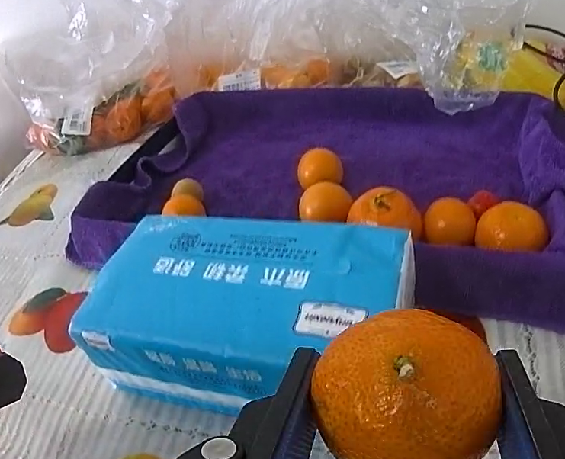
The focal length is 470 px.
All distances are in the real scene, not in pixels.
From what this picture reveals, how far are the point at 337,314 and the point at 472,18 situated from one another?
286 mm

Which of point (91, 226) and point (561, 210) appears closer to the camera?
point (561, 210)

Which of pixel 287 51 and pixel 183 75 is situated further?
pixel 183 75

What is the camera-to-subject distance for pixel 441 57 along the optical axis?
0.978 ft

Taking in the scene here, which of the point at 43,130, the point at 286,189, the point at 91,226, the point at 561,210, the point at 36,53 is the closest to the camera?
the point at 561,210

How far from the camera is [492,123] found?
357 millimetres

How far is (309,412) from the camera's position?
100mm

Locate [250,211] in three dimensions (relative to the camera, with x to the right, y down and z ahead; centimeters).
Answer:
(-2.3, -1.3, 34.0)

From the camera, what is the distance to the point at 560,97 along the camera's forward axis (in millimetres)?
345

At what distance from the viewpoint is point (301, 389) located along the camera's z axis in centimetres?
9.9

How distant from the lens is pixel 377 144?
14.97 inches

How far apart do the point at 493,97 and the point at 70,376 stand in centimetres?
35.8

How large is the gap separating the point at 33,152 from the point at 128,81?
23.3 centimetres

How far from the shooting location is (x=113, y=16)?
377 mm

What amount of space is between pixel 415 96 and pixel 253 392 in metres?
0.293

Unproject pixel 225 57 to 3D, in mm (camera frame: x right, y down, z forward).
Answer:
(-63, -169, 447)

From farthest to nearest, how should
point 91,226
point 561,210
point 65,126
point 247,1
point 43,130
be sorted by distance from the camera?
1. point 43,130
2. point 65,126
3. point 247,1
4. point 91,226
5. point 561,210

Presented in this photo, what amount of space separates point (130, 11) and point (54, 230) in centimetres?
19.8

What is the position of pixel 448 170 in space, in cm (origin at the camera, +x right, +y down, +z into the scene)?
(12.3, -4.5, 33.3)

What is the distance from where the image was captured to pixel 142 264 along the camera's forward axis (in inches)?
8.86

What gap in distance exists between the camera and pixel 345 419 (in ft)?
0.299

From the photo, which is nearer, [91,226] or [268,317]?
[268,317]

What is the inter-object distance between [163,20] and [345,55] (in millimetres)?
172
